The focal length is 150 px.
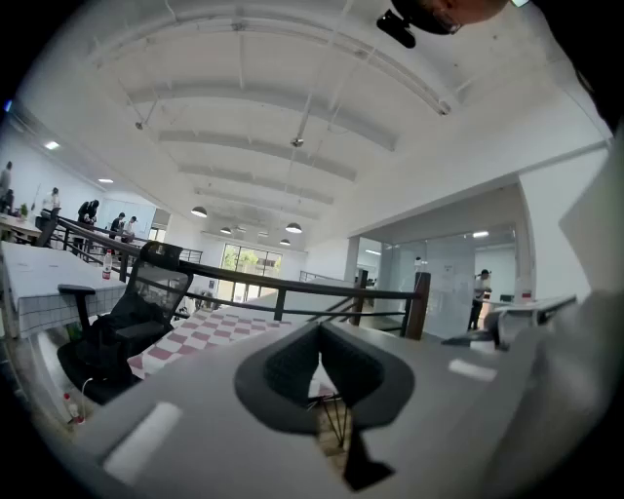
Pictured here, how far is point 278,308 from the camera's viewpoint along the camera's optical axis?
3.382 feet

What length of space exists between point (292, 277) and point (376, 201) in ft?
14.13

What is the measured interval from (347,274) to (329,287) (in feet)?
9.58

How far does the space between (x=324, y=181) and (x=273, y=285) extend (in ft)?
12.11

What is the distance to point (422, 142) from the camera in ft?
5.30

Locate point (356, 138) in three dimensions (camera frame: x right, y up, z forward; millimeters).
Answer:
(753, 2062, 2295)

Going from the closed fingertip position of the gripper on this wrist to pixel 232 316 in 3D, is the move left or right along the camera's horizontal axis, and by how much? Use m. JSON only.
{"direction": "left", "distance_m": 0.545}

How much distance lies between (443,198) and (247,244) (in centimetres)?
610.5

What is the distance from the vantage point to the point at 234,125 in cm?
234.8

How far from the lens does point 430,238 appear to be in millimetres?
3318

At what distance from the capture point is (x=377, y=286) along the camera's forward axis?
4.32m

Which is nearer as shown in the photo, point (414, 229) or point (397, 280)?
point (414, 229)

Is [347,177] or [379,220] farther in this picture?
[347,177]

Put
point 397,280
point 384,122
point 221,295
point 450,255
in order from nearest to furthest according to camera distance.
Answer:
1. point 384,122
2. point 450,255
3. point 397,280
4. point 221,295

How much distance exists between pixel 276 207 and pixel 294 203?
2.404 ft

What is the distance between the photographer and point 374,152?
251.6 cm

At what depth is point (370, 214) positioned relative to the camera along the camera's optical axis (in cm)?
282.2

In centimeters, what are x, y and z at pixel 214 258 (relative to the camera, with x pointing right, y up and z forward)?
(-407.7, -35.6, 529.2)

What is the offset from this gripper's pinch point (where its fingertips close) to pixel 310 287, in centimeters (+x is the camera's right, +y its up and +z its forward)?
(-4.7, -23.8, 99.3)

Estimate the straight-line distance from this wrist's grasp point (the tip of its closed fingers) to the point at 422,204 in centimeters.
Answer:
217.0

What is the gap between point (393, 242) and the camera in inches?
170.13

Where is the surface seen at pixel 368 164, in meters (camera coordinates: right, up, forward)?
(1.219, 2.002, 3.040)

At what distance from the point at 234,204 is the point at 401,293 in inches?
241.10

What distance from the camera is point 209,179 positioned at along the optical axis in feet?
13.06

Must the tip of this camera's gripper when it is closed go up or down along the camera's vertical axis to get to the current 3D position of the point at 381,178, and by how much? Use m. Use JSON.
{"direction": "up", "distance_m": 1.448}

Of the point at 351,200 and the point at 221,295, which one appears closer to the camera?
the point at 351,200

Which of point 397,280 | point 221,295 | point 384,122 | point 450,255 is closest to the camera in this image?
point 384,122
